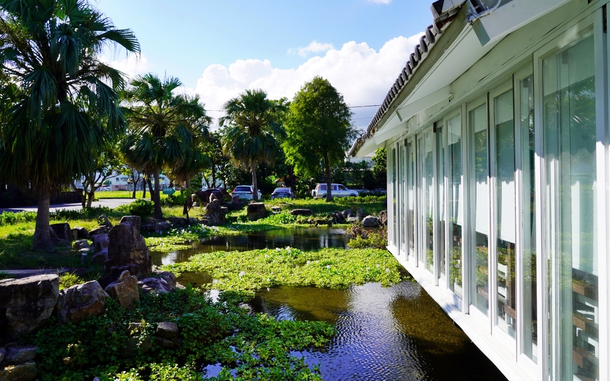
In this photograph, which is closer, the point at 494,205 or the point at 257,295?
the point at 494,205

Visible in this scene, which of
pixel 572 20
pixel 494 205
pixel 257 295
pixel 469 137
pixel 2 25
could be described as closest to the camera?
pixel 572 20

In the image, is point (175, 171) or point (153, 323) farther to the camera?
point (175, 171)

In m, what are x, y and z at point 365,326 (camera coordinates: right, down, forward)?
(0.85, 1.91, 6.00)

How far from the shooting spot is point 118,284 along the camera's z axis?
613 cm

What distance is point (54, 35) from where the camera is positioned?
997 cm

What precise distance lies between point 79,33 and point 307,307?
28.2 ft

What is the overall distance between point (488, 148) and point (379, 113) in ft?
8.97

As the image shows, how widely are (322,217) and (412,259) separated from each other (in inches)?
557

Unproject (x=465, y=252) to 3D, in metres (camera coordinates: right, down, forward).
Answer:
(1.65, 0.64, 4.39)

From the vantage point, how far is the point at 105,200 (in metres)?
39.7

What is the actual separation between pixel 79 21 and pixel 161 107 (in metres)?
8.68

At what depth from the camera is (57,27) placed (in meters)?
10.2

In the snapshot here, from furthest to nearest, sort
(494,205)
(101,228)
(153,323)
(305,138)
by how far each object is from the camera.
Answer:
(305,138) > (101,228) > (153,323) > (494,205)

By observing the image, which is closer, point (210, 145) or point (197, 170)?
point (197, 170)

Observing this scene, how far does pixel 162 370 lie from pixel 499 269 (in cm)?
351

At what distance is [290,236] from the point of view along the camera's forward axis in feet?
53.5

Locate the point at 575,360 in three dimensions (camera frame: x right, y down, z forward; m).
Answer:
(1.57, 0.99, 2.47)

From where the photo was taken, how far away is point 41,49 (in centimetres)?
1036

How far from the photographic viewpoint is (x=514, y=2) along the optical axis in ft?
7.51

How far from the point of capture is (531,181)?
2.99 m

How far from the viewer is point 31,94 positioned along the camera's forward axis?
965 cm

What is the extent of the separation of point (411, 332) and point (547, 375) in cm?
309
